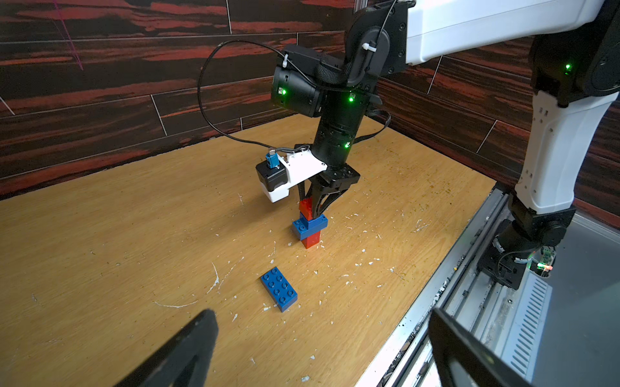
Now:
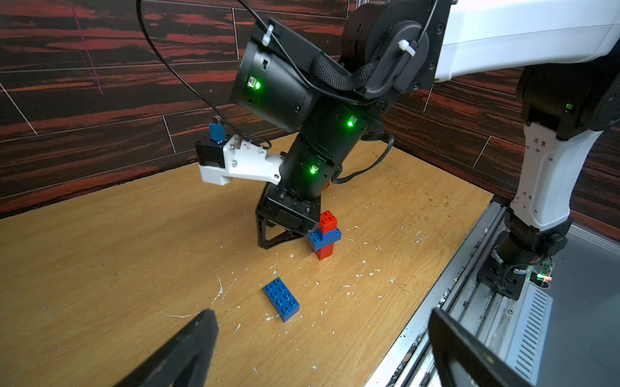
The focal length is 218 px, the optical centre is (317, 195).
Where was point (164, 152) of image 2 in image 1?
[155, 135]
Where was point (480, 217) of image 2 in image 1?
[482, 205]
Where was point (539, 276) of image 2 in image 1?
[539, 265]
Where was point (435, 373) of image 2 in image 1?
[433, 363]
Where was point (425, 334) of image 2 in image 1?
[424, 323]
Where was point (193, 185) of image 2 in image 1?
[186, 170]
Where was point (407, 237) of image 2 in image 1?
[408, 225]
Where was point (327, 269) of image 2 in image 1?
[325, 258]
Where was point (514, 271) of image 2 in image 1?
[515, 260]
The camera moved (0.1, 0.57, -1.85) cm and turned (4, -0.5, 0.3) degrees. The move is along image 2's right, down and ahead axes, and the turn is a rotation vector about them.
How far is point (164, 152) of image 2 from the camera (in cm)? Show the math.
In image 1: (155, 135)
Lens distortion: small
With the camera's turn undone = (155, 135) rotated by (-4, 0.5, -0.3) degrees = (160, 152)
Parallax in x = 160 - 164 = -4 px, too small to triangulate
Estimated depth ~ 61.6 cm
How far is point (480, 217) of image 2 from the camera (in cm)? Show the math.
In image 1: (482, 205)
Lens distortion: small
With the camera's turn undone = (482, 205) rotated by (-4, 0.5, -0.3) degrees = (486, 220)
Parallax in x = 486 - 480 = 6 px, too small to triangulate
Estimated depth ~ 60.8 cm
